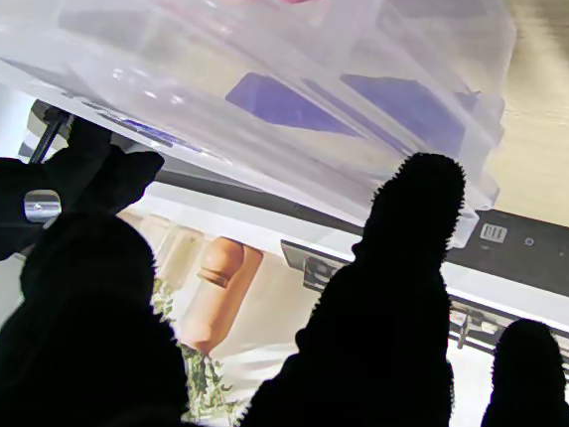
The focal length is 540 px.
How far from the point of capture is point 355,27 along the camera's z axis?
0.12 meters

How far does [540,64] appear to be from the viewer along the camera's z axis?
0.20m

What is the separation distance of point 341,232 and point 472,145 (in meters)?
0.49

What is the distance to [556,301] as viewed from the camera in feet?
1.61

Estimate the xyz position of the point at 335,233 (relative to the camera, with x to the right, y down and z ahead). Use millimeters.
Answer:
(61, 23, 626)

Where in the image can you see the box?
(258, 27)

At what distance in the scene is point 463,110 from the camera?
0.441ft

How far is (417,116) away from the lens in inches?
4.93

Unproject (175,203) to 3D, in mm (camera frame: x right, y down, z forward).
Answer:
(-152, -16, 800)

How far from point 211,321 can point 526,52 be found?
22.45 inches

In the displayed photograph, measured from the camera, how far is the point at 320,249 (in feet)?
2.06

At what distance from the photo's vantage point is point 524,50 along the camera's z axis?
0.655ft

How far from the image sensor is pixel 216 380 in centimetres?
66.6
